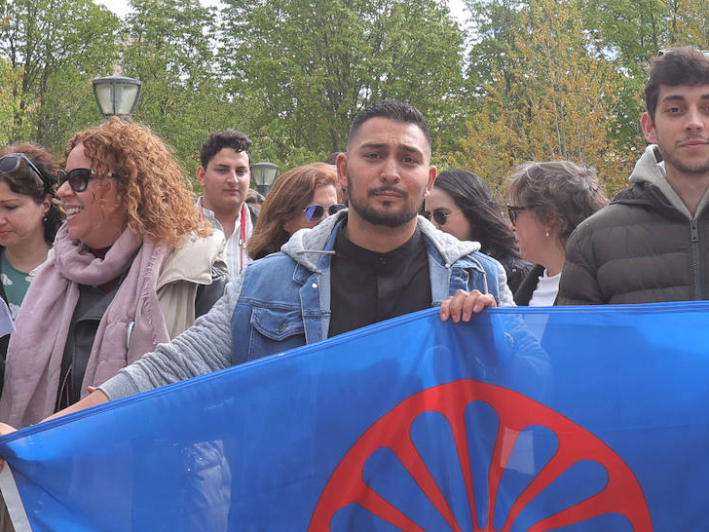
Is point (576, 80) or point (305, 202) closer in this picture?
point (305, 202)

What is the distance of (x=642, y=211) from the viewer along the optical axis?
366cm

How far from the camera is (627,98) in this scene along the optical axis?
39.4 metres

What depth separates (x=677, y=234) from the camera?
3583 millimetres

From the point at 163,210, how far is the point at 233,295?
678 millimetres

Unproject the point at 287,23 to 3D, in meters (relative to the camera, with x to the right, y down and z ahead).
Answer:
(-1.99, -7.25, 35.42)

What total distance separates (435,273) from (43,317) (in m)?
1.36

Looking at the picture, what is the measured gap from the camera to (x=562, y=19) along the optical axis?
111 ft

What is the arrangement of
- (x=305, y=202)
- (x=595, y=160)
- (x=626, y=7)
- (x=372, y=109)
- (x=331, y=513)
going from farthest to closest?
1. (x=626, y=7)
2. (x=595, y=160)
3. (x=305, y=202)
4. (x=372, y=109)
5. (x=331, y=513)

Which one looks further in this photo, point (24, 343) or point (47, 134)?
point (47, 134)

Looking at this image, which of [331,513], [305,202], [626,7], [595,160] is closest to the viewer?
[331,513]

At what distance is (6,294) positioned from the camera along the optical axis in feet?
14.4

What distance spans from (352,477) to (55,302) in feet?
4.72

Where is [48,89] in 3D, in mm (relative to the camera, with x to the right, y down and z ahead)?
(-9827, -5680, 38298)

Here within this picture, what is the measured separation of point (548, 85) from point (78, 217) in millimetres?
31167

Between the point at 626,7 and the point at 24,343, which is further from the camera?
the point at 626,7

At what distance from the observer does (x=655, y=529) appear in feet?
9.60

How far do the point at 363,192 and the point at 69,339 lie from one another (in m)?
1.18

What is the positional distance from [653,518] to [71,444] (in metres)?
1.47

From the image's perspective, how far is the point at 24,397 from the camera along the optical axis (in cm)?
382

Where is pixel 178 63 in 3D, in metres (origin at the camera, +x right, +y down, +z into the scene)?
(-5.55, -6.40, 37.57)

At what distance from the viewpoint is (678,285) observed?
11.6ft

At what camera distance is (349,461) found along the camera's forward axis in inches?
116
